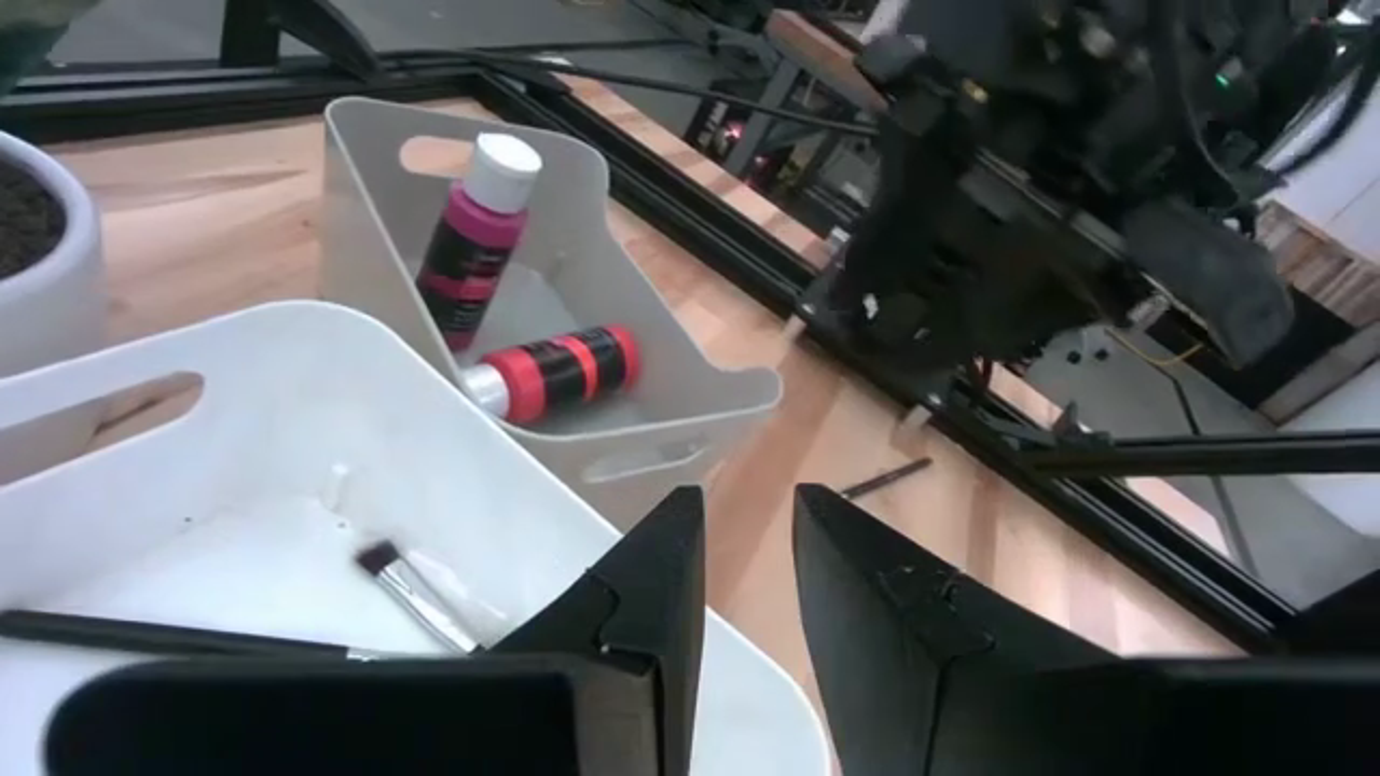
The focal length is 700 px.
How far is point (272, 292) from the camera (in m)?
0.306
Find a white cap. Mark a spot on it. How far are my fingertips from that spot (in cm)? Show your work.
Where the fingertips would meet: pixel (759, 516), depth ≈ 11.0 cm
White cap: pixel (505, 162), depth ≈ 27.2 cm
Ahead = object depth - fingertip depth = 27.2 - 11.0 = 16.2 cm
Right of the fingertips ≈ -8.4 cm
Down from the fingertips ≈ -11.0 cm
Straight-line distance = sqrt(ahead^2 + right^2 + down^2) = sqrt(16.2^2 + (-8.4)^2 + (-11.0)^2) = 21.3 cm
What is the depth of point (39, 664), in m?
0.177
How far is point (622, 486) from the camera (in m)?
0.260
